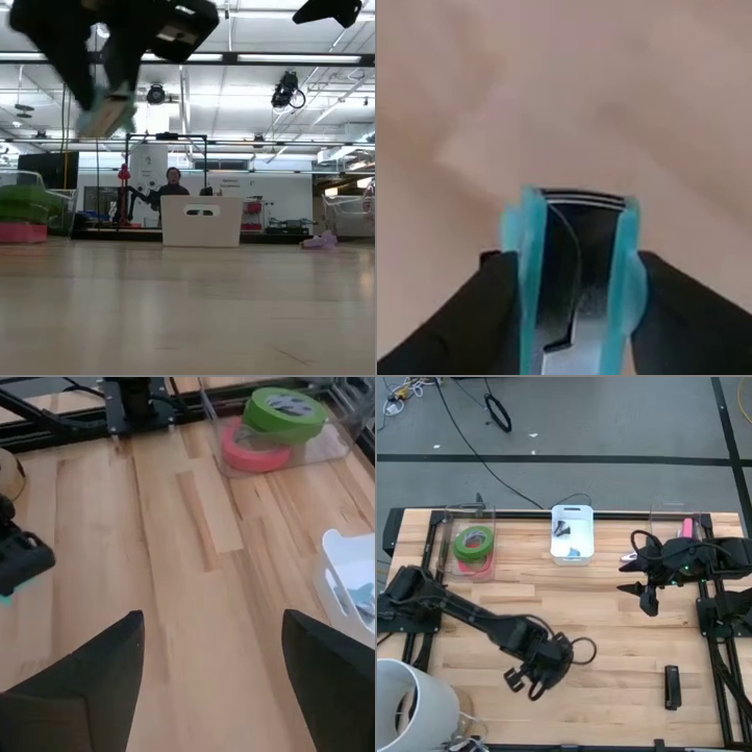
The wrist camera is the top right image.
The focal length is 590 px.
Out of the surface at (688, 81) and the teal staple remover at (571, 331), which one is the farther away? The surface at (688, 81) is further away.
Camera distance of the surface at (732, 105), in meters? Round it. 0.21 m, roughly.
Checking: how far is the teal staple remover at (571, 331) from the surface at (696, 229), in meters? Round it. That's roughly 0.11 m.
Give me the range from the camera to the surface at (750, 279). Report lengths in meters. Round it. About 0.21 m.
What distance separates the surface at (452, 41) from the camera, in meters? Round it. I'd say 0.20 m.
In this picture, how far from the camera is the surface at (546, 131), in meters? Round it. Close to 0.21 m.
